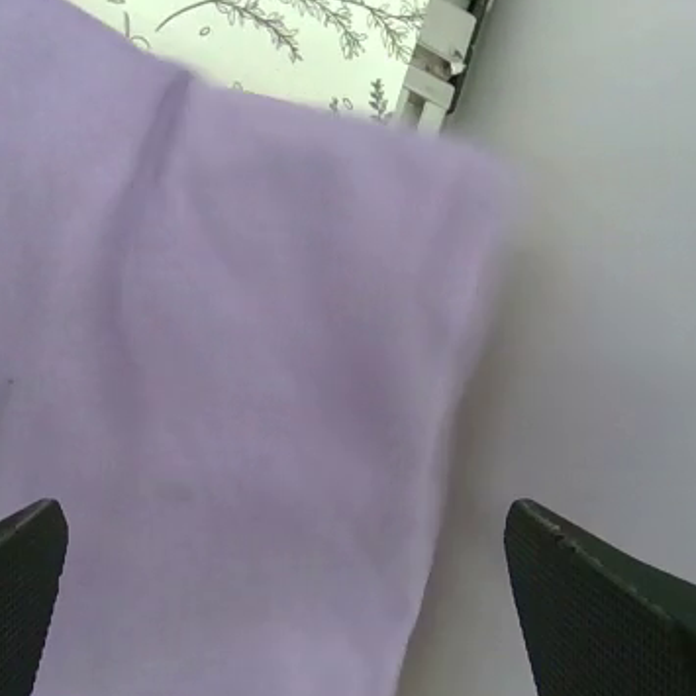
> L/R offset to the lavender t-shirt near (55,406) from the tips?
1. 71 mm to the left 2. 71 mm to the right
1
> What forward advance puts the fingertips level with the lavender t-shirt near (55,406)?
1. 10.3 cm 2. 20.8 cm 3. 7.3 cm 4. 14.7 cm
3
